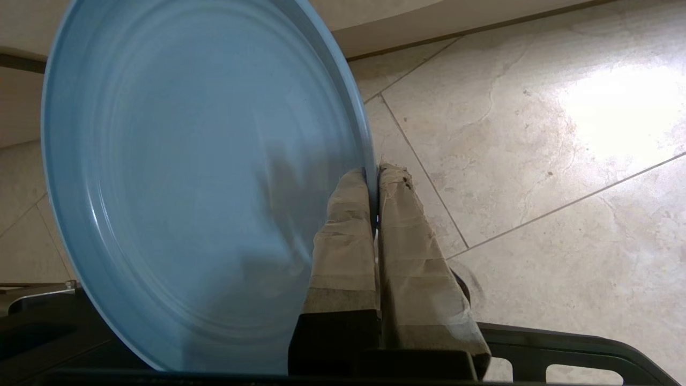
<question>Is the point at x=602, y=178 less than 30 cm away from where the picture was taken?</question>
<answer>no</answer>
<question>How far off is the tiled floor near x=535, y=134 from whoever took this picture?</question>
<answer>56.3 cm</answer>
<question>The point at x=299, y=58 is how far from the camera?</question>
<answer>14.9 cm</answer>
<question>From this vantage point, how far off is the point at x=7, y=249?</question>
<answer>120.0 cm</answer>
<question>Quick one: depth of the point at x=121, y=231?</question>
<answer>20.1 cm</answer>
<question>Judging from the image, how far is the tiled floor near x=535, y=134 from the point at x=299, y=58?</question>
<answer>53.1 cm</answer>
